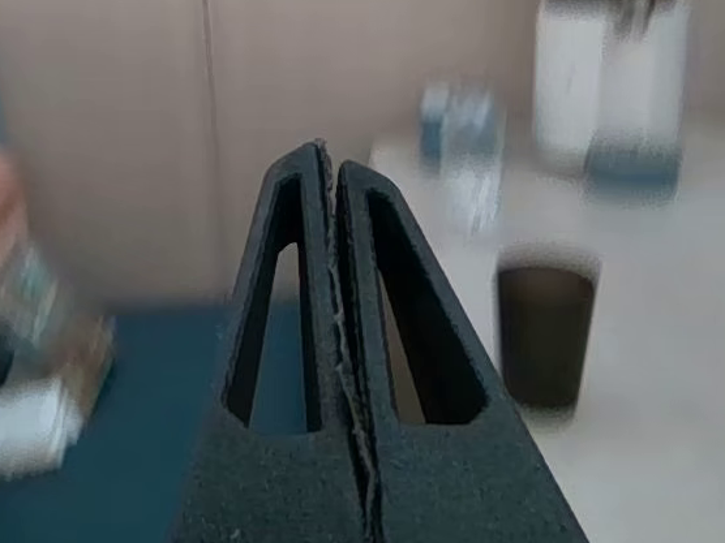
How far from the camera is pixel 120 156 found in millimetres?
1519

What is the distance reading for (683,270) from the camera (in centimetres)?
98.1

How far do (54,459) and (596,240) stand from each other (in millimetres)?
763

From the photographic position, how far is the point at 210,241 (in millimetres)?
1631

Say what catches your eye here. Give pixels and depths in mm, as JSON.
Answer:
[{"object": "cup", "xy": [547, 332], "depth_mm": 662}]

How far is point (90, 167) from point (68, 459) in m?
0.583

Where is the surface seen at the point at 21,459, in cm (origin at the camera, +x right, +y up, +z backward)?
(-46.5, -25.6, -112.1)

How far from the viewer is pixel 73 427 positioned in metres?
1.221

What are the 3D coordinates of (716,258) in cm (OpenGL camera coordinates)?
(38.6, 1.7, -101.0)

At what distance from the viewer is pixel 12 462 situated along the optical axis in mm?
1118

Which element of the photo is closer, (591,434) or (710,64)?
(591,434)

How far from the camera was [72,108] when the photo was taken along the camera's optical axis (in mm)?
1459

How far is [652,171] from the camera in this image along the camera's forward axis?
47.10 inches

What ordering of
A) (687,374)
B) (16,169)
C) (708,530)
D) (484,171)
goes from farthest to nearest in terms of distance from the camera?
(16,169), (484,171), (687,374), (708,530)

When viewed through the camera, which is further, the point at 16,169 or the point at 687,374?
the point at 16,169

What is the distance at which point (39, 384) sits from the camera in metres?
1.264

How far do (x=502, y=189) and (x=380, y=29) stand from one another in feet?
1.387

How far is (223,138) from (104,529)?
753mm
